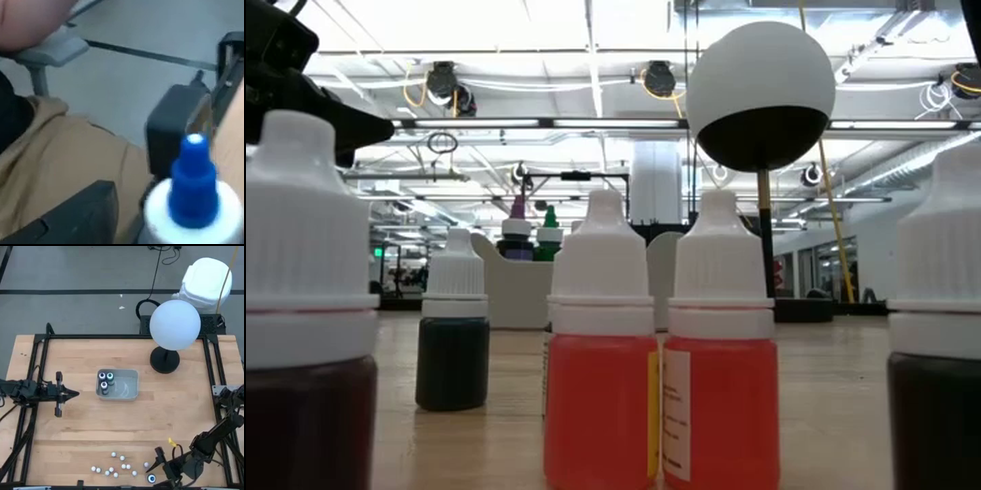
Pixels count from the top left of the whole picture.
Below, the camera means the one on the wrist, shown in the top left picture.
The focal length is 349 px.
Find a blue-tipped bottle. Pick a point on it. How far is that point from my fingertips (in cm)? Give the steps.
Where the fingertips would meet: pixel (198, 188), depth ≈ 10.9 cm
Blue-tipped bottle: pixel (192, 222), depth ≈ 8.9 cm
Forward = object depth - fingertip depth = 8.9 - 10.9 = -2.0 cm
Right of the fingertips ≈ -0.3 cm
Down from the fingertips ≈ 0.5 cm
Straight-line distance = √(forward² + right² + down²) = √((-2.0)² + (-0.3)² + 0.5²) = 2.1 cm
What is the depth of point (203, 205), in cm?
8.7
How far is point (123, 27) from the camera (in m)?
2.29
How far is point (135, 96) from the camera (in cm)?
166.8
